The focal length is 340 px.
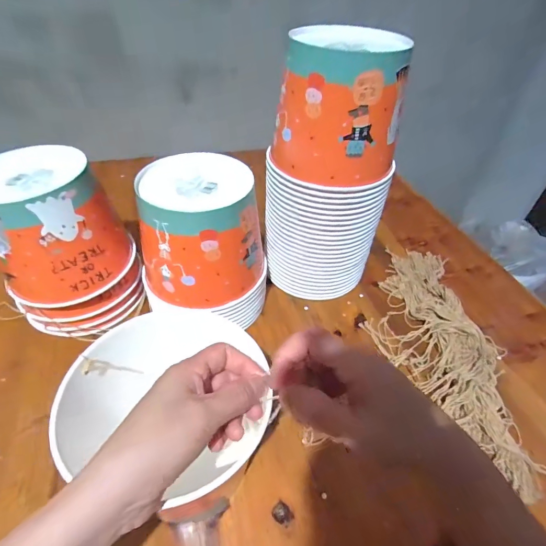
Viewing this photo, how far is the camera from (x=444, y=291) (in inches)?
20.27

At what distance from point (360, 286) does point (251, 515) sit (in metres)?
0.34

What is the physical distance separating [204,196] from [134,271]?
180 millimetres

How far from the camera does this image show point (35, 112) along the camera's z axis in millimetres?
704

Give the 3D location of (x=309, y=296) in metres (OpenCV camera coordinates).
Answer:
(0.056, 0.036, 0.529)

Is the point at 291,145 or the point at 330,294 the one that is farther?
the point at 330,294

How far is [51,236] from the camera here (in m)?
0.37

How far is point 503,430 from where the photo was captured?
0.38 meters

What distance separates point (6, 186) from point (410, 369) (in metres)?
0.51

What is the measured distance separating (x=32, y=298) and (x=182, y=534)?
0.31m

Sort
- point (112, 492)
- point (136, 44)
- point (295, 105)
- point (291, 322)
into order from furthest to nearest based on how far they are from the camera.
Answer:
1. point (136, 44)
2. point (291, 322)
3. point (295, 105)
4. point (112, 492)

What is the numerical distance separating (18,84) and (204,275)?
2.045 ft

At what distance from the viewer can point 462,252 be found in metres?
0.62

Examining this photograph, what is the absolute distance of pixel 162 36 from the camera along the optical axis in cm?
67.1

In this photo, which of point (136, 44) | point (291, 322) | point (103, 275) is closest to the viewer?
point (103, 275)

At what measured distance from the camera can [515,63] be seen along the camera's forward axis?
1001mm

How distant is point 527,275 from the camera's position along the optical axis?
1.05 metres

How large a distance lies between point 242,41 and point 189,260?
0.53m

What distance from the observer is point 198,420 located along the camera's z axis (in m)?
0.21

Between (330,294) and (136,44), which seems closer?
(330,294)

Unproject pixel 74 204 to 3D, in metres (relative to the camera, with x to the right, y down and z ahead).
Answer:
(-0.215, -0.074, 0.373)

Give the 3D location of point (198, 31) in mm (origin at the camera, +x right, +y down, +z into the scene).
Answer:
(-143, -468, 666)

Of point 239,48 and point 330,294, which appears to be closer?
point 330,294
